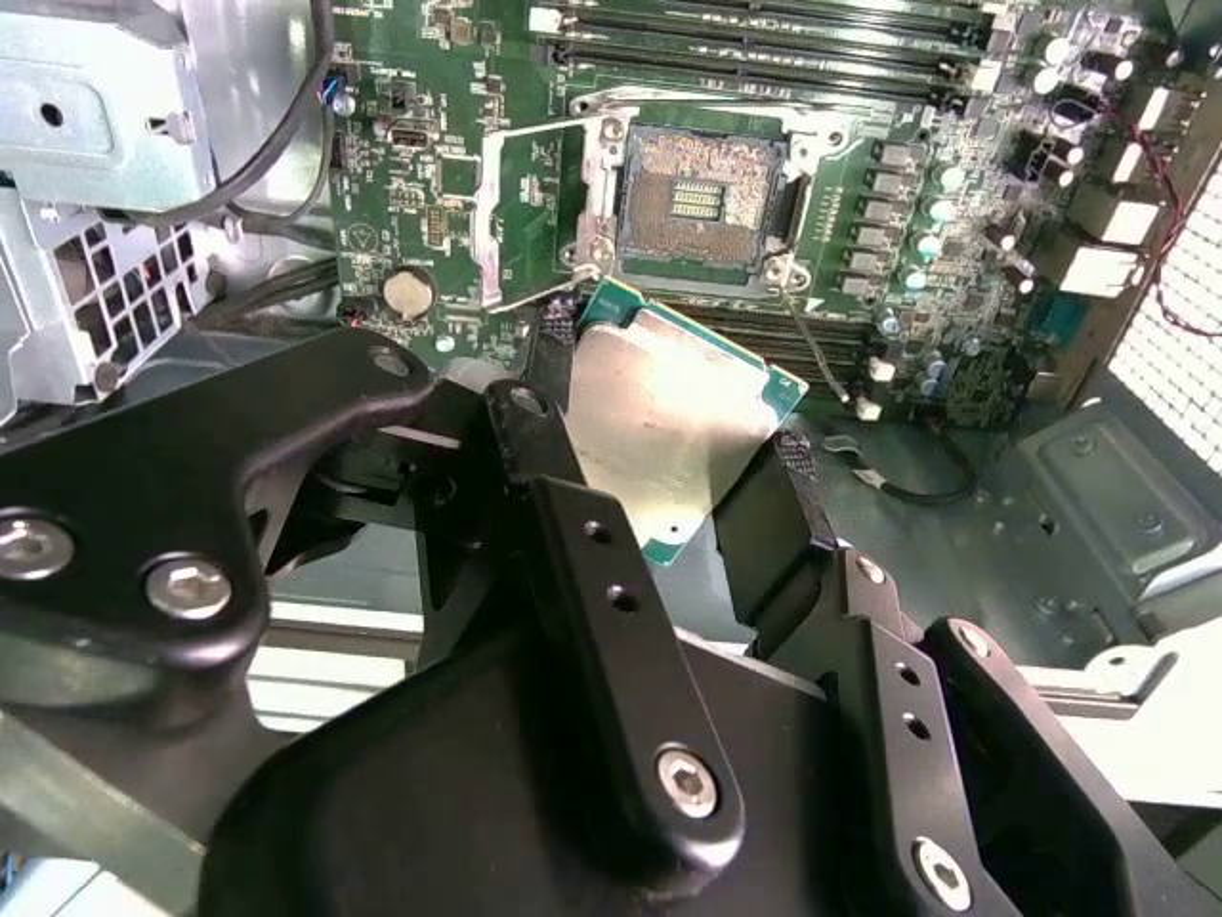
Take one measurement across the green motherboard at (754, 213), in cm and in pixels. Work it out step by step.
Actual size: about 28.9 cm
Edges: (337, 213), (1072, 213)
Size in pixels = 1072 - 337 = 735 px
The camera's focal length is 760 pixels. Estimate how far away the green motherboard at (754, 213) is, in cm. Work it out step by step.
Distance from the camera = focal length * actual size / size in pixels = 760 * 28.9 / 735 = 29.9 cm
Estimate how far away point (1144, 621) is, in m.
0.22
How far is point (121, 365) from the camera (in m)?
0.27
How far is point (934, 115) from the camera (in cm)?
27.3
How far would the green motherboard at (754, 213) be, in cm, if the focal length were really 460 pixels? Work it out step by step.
Distance from the camera = focal length * actual size / size in pixels = 460 * 28.9 / 735 = 18.1 cm
